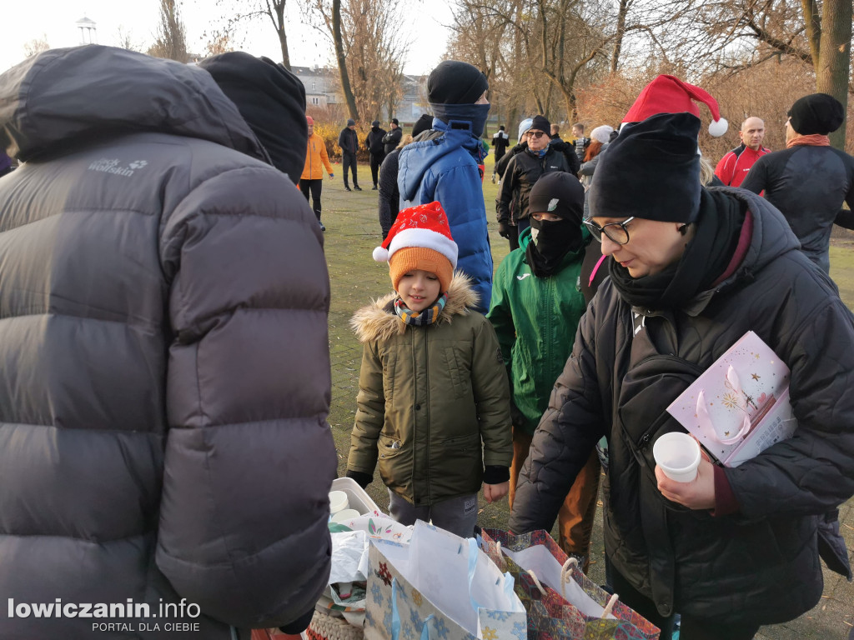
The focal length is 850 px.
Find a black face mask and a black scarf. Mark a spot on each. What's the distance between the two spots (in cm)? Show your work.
Black face mask: pixel (550, 244), depth ≈ 246.7 cm
Black scarf: pixel (690, 261), depth ≈ 162.7 cm
Gap across the image ≈ 18.2 cm
Depth gap = 246.7 - 162.7 = 84.0 cm
Total distance = √(gap across the image² + depth gap²) = √(18.2² + 84.0²) = 85.9 cm
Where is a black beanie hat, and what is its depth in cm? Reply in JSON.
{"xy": [265, 104], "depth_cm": 151.8}
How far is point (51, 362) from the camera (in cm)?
126.4
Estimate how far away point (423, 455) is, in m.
2.35
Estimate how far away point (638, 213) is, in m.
1.66
